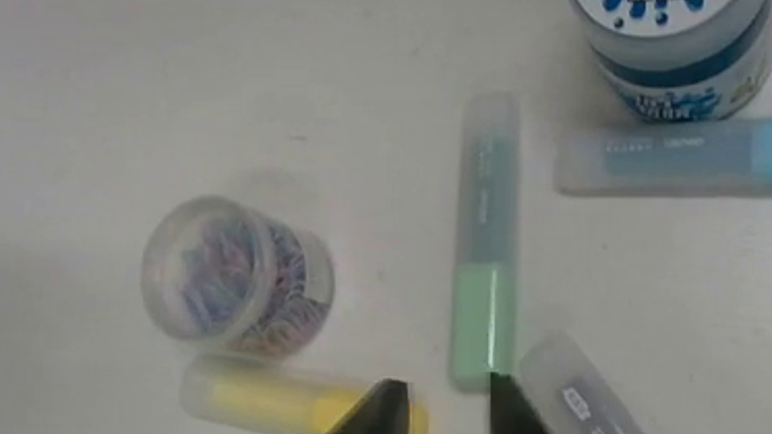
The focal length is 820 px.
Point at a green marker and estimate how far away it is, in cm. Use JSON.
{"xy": [489, 168], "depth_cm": 32.3}
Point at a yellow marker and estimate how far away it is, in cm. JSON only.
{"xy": [228, 391], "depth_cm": 35.7}
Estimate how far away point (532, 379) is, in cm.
31.3
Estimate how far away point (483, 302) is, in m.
0.310
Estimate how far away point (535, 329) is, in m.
0.317
